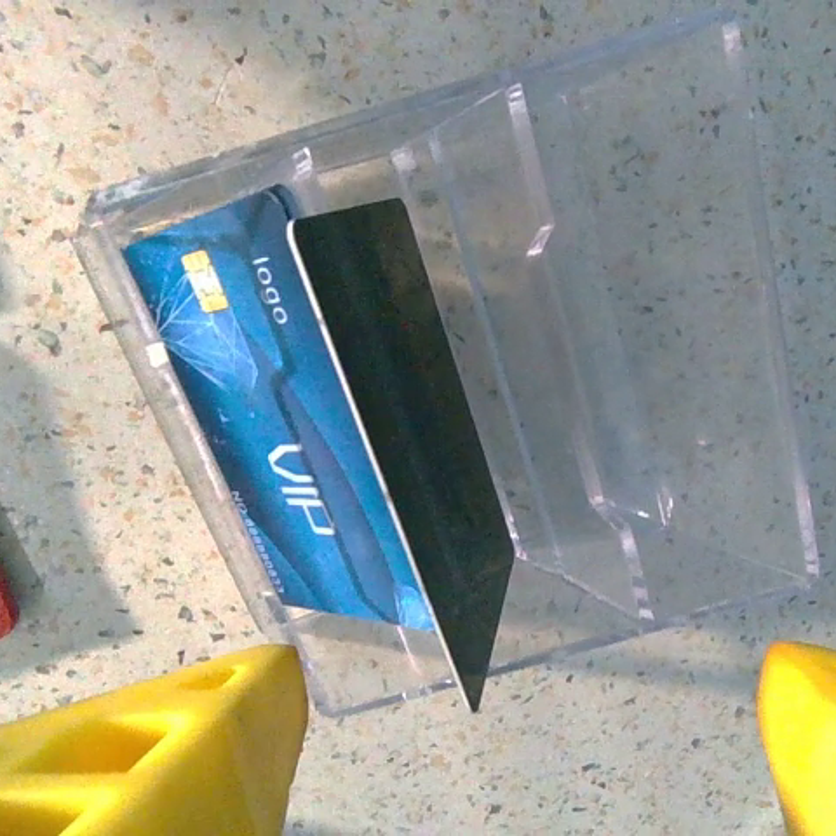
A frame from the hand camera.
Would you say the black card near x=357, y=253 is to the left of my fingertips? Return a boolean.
true
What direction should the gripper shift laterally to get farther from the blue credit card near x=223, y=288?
right
